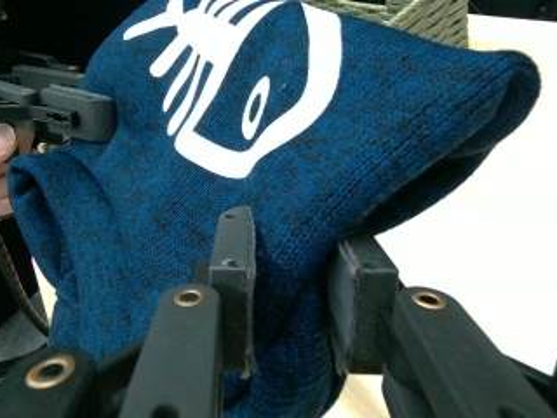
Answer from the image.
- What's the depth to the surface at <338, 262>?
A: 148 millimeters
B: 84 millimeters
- B
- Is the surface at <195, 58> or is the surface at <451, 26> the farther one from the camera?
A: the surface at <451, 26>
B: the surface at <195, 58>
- A
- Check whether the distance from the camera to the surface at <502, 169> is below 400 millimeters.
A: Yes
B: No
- A
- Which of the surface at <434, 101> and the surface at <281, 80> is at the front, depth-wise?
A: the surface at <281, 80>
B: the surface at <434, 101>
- B
